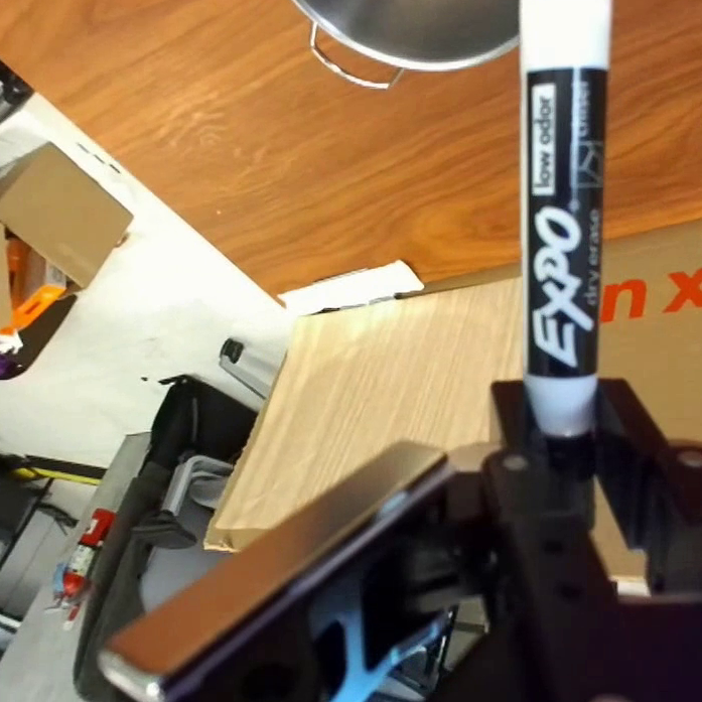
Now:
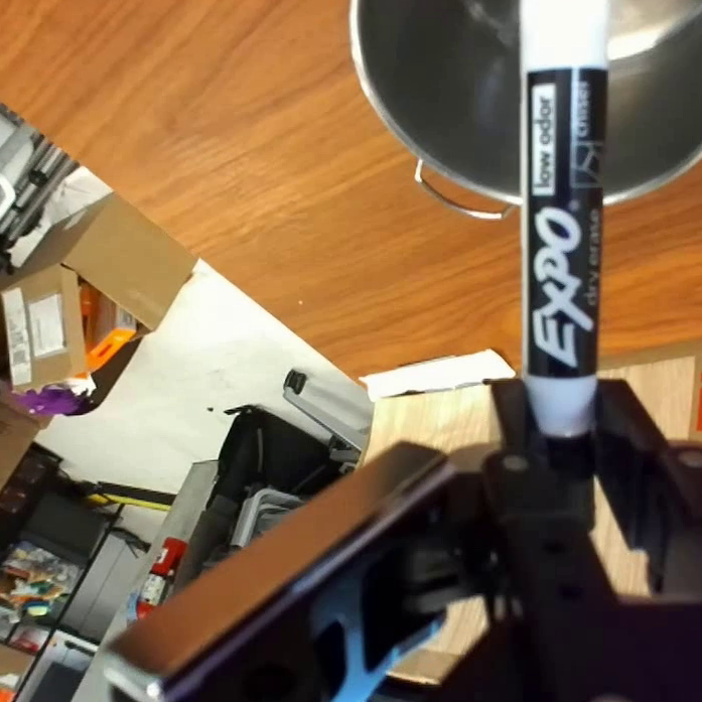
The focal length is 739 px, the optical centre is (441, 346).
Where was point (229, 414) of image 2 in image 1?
[163, 384]
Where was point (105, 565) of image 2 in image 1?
[32, 542]
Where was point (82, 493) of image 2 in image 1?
[8, 466]
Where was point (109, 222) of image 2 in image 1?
[39, 174]
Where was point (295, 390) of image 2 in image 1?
[232, 359]
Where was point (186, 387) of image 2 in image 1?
[119, 355]
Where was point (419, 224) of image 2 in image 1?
[328, 125]
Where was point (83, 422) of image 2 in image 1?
[9, 392]
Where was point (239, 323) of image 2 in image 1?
[175, 288]
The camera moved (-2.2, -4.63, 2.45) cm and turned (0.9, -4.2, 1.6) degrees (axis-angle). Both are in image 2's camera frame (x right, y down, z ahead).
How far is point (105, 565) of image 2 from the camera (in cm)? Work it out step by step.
In image 1: (32, 542)
Lens distortion: small
Corrected for the turn = (32, 542) rotated by (-0.9, 4.2, -1.6) degrees = (104, 557)
Shift in y = 557 - 565 = -8 px, too small to triangulate
Depth by eye ~ 431.4 cm
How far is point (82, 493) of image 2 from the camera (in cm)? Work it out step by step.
In image 1: (8, 466)
Lens distortion: small
Corrected for the turn = (8, 466) rotated by (-0.9, 4.2, -1.6) degrees = (80, 484)
Shift in y = 484 - 493 = -9 px, too small to triangulate
Depth by eye ~ 415.0 cm
